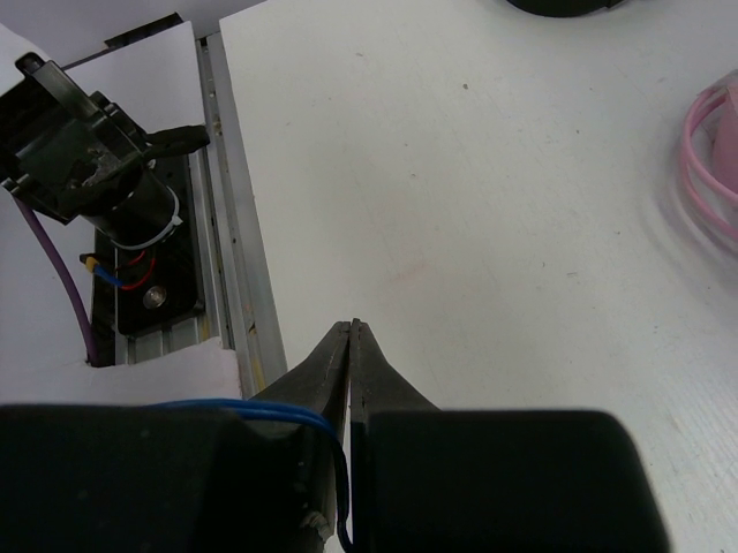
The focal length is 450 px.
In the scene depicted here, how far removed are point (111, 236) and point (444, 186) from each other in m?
0.269

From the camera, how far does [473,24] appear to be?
42.9 cm

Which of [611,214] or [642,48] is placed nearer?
[611,214]

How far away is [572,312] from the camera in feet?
0.946

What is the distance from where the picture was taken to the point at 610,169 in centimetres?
32.8

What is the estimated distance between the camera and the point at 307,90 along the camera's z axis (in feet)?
1.440

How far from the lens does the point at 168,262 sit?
1.213 ft

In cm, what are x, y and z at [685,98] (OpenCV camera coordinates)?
(24.2, -14.2, 34.2)

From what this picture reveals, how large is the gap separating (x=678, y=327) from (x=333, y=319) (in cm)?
21.9

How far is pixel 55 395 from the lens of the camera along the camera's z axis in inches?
13.56

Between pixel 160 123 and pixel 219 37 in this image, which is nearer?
pixel 160 123

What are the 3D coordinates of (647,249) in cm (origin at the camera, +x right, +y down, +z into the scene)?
(18.4, -2.2, 29.6)

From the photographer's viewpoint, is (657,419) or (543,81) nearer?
(657,419)

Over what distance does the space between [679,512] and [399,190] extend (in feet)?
0.884

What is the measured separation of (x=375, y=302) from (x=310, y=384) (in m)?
0.229

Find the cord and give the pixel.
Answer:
(278,406)

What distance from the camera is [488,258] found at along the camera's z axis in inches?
12.52

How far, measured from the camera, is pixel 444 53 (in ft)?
1.379
